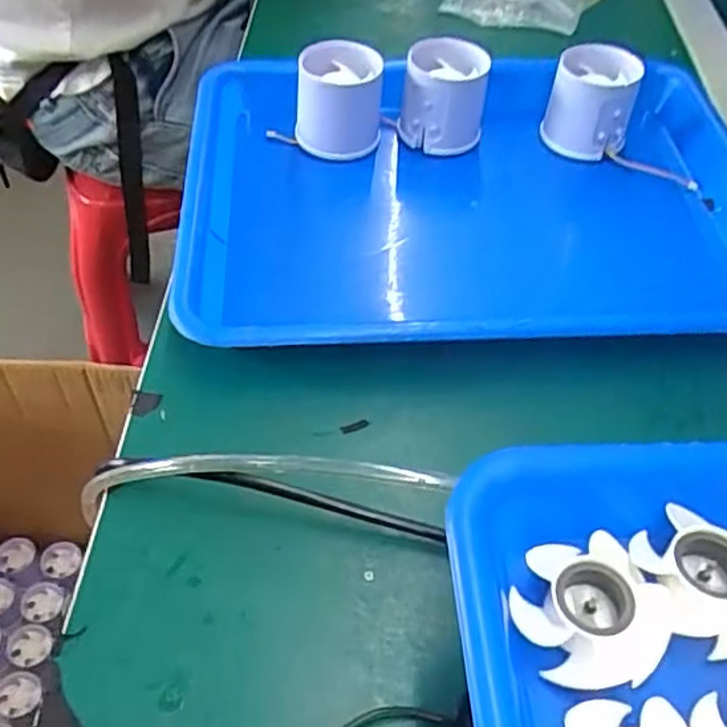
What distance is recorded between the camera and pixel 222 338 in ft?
1.165

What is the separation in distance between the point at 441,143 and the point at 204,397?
0.242 meters

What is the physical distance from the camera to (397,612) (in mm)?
297

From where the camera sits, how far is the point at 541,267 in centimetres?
52.4

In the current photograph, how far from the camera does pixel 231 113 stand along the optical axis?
0.509 m

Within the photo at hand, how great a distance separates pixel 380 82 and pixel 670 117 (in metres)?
0.201

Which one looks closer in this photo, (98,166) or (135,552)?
(135,552)

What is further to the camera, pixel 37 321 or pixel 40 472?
pixel 37 321

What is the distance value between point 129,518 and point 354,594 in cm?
10.3

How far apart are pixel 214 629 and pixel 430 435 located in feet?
0.427

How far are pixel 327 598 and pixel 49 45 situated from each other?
2.170 feet

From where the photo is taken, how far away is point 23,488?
3.061ft

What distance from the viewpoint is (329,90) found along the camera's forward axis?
441 millimetres

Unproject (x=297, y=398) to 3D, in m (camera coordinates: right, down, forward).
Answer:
(-0.031, 0.017, 0.358)

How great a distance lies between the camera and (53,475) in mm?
913

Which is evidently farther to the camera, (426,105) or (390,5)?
(390,5)

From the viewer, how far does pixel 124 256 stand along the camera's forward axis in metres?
1.012

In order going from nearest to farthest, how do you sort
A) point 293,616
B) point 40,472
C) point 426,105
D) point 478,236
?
point 293,616
point 426,105
point 478,236
point 40,472

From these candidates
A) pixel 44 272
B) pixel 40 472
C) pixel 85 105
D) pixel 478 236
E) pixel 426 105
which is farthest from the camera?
pixel 44 272

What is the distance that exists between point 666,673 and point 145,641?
18.7cm

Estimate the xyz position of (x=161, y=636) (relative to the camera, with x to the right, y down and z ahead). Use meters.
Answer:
(-0.078, 0.105, 0.289)

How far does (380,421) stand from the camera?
0.354m

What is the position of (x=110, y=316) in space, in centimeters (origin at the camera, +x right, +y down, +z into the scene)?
(-38.6, -7.2, 114.2)
